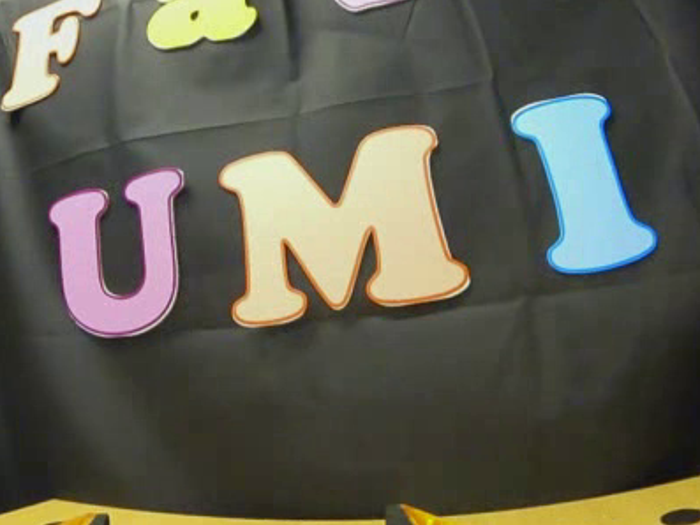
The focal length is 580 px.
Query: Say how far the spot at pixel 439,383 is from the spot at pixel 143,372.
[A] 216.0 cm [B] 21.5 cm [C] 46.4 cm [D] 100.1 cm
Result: [C] 46.4 cm
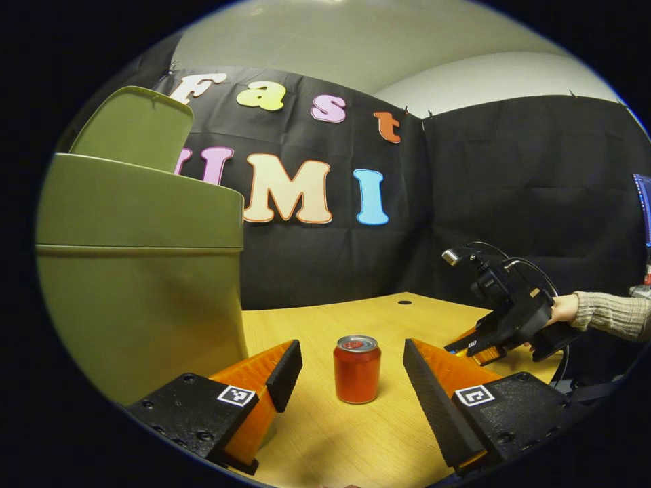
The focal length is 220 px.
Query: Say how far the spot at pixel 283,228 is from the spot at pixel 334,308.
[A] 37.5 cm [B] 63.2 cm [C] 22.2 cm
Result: [A] 37.5 cm
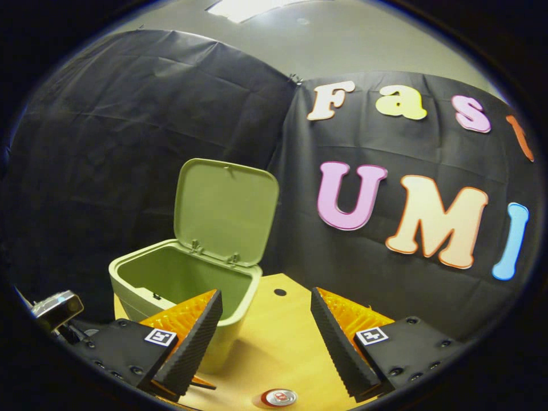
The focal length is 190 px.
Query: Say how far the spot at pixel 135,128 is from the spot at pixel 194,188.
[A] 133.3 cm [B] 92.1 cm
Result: [B] 92.1 cm
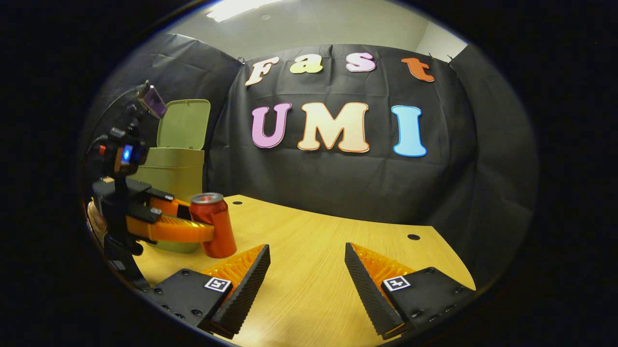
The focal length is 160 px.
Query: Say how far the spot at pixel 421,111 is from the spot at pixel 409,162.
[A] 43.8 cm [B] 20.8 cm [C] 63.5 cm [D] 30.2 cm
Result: [D] 30.2 cm
